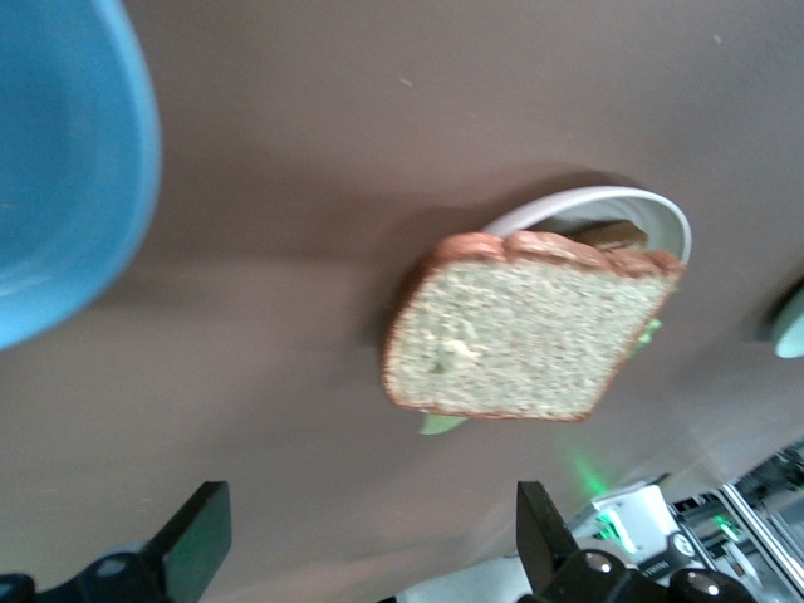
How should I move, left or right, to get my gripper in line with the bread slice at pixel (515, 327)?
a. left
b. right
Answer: b
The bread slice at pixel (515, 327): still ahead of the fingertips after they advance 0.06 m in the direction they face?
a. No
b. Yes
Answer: b
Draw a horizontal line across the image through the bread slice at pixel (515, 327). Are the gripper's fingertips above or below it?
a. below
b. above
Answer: a
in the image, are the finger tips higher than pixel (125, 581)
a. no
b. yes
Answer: b
